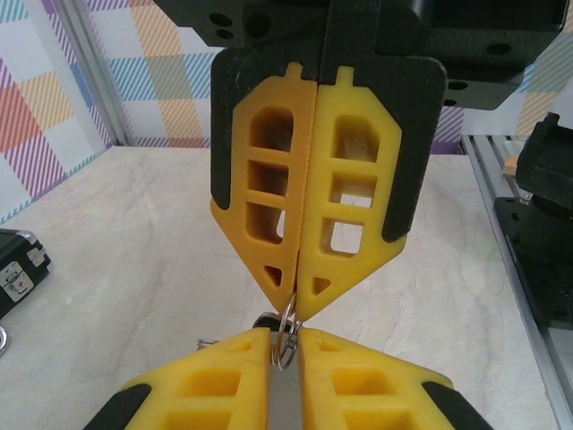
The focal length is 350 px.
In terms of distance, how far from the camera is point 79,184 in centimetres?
62.9

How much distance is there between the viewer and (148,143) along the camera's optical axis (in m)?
0.84

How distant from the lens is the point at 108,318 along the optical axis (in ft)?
1.22

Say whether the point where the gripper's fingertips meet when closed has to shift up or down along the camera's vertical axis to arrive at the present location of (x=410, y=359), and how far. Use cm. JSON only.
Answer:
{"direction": "down", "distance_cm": 8.8}

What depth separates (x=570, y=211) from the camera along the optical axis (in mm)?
321

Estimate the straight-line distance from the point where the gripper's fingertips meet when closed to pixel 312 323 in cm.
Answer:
26.0

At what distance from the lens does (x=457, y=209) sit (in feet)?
1.52

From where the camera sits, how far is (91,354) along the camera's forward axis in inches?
13.31

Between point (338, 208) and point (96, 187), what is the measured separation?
0.63 meters

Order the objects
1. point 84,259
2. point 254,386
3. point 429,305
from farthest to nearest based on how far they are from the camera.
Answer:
point 84,259 > point 429,305 > point 254,386

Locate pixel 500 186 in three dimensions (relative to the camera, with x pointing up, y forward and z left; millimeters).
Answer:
(42, 496, -311)

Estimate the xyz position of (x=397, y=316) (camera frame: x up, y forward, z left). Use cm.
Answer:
(-9.7, 33.8, -11.2)

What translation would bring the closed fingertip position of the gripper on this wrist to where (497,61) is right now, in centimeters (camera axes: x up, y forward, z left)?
(7.8, 0.4, -5.9)

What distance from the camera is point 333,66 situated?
7.4 cm

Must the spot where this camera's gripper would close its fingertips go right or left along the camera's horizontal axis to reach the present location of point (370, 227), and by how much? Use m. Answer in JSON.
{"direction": "right", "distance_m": 0.020}

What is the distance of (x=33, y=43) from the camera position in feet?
2.05

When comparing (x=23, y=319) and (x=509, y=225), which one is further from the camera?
(x=509, y=225)

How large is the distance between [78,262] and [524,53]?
50.0 cm

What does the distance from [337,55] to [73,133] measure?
2.589ft

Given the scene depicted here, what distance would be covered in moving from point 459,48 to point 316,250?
0.07 metres

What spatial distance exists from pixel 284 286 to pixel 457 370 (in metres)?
0.27

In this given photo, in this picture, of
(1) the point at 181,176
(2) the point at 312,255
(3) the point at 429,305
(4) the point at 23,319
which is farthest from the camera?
(1) the point at 181,176

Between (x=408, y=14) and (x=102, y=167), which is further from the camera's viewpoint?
(x=102, y=167)

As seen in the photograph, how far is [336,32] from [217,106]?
0.103 ft

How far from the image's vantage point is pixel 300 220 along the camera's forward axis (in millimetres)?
86

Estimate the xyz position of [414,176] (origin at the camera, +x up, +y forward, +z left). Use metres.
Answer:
(0.009, 0.076, -0.029)

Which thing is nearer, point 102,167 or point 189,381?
point 189,381
